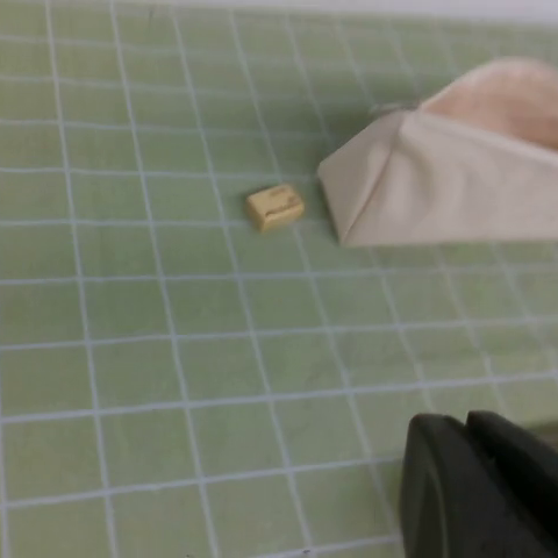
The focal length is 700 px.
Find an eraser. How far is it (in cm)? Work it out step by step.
Position in the image: (273, 208)
Edge pixels: (249, 215), (301, 197)
Span in the image = √((301 - 249)² + (215 - 197)²) = 55 px
Physical span ≈ 3.9 cm
Distance = focal length × physical span / span in the image = 700 × 3.9 / 55 = 49.6 cm
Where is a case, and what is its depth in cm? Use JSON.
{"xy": [434, 174], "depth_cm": 40.3}
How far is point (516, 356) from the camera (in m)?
0.441
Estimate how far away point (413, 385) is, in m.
0.414
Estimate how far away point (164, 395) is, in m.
0.383
